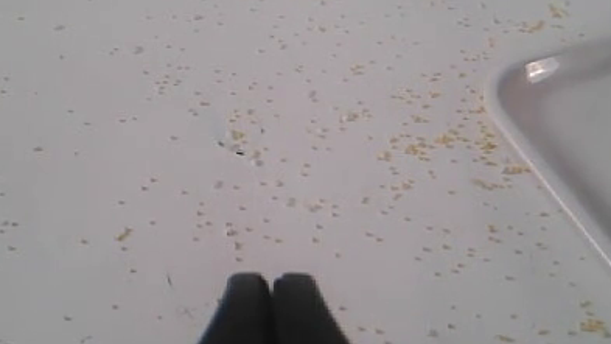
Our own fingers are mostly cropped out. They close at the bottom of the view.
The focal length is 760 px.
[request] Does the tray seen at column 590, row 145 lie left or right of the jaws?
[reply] Right
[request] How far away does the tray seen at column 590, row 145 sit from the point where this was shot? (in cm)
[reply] About 31.4 centimetres
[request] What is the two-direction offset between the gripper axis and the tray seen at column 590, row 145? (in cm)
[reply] 13.3 centimetres to the right and 4.6 centimetres down
